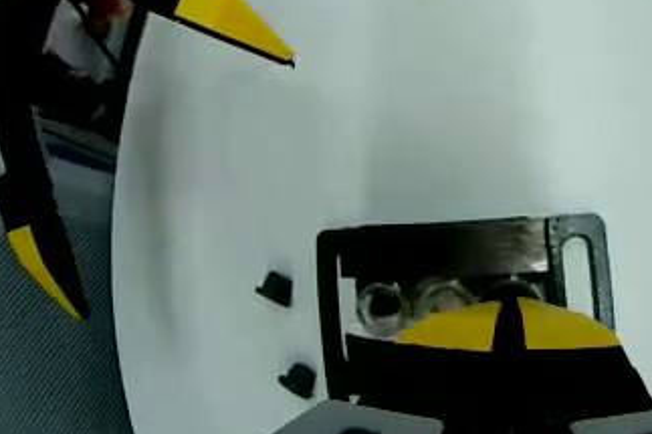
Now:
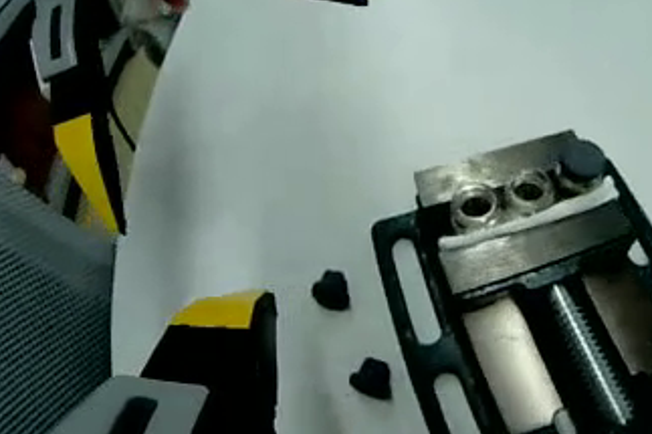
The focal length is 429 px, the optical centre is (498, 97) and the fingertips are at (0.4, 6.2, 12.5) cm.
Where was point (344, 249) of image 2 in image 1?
[295, 244]
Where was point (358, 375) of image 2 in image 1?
[286, 378]
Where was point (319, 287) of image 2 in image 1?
[262, 291]
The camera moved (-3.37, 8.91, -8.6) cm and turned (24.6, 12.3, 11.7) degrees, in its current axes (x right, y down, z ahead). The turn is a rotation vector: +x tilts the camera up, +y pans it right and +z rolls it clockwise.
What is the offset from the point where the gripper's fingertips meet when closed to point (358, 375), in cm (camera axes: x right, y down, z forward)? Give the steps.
Same point in image 1: (286, 378)
Lens distortion: too large to triangulate
Depth ≈ 14.6 cm
Right of the camera ≈ -5.9 cm
Down from the camera ≈ 11.7 cm
Offset = (right, down, depth) − fingertips = (-5.9, 11.7, 14.6) − (0.4, 6.2, 12.5) = (-6.3, 5.5, 2.1) cm
Is that point where the fingertips would close? no
